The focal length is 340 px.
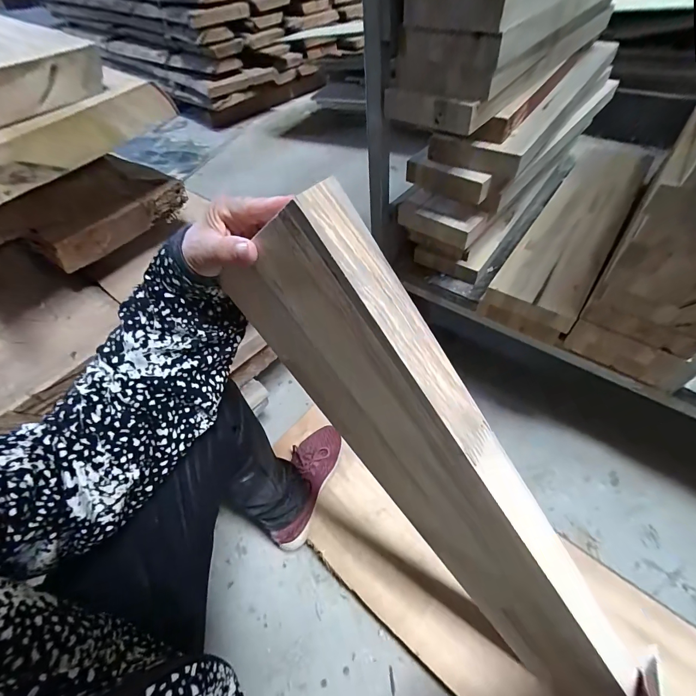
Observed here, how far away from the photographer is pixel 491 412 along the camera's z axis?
2.698 feet

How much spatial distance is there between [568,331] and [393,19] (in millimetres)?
541

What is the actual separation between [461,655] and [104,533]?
19.98 inches

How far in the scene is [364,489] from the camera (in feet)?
2.14

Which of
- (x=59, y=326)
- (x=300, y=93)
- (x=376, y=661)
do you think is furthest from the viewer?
(x=300, y=93)

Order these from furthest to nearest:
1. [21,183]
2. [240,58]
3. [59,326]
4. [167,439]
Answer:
[240,58]
[59,326]
[21,183]
[167,439]

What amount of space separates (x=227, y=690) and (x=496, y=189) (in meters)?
0.72

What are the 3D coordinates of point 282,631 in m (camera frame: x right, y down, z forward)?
(-0.110, 0.475, 0.574)

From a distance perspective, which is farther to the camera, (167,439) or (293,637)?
(293,637)

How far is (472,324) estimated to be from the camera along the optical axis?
0.82 m

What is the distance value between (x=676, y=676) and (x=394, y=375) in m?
0.64

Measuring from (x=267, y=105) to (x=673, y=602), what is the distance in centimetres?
280.2

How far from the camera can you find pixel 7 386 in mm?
427

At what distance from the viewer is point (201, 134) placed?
2.07 metres

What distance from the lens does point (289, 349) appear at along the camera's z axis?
0.29 m

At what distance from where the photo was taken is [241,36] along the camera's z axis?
196.5 cm

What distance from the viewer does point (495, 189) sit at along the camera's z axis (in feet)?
1.96

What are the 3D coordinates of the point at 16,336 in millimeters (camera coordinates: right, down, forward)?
(-460, -16, 475)

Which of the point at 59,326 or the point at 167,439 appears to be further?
the point at 59,326

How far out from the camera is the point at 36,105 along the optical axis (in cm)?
36.8

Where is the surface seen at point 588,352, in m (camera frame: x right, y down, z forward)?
(0.418, 0.008, 0.596)

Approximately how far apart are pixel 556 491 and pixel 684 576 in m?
0.21
